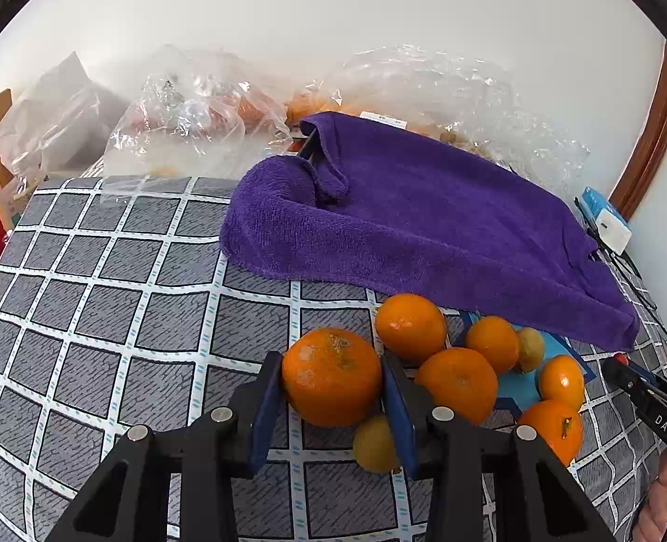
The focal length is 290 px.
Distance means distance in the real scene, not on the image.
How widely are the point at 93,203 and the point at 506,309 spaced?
11.94 inches

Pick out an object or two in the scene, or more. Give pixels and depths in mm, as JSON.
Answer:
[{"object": "greenish fruit", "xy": [373, 445], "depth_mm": 91}, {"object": "purple towel", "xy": [405, 222], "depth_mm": 212}, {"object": "table", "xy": [101, 266], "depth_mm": 135}]

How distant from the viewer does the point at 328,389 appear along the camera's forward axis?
0.093 m

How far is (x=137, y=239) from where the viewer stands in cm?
15.4

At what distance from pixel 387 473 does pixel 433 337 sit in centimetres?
6.4

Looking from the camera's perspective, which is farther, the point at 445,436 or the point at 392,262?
the point at 392,262

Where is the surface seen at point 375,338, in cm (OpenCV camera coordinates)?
(2.1, 3.4, 14.3)

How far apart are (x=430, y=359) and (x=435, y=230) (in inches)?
4.86

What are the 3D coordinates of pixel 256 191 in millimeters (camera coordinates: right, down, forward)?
(-40, -42, 144)

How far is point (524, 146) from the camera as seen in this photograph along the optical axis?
336 millimetres

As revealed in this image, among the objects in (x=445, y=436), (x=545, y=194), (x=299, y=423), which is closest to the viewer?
(x=445, y=436)

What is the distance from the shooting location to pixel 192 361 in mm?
113

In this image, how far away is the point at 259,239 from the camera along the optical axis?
14.6cm

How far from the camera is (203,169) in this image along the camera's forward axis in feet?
0.685

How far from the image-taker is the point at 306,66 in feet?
1.137

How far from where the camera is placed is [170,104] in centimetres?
21.1

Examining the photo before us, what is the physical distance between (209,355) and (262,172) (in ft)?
0.329

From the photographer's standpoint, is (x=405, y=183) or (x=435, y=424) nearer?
(x=435, y=424)
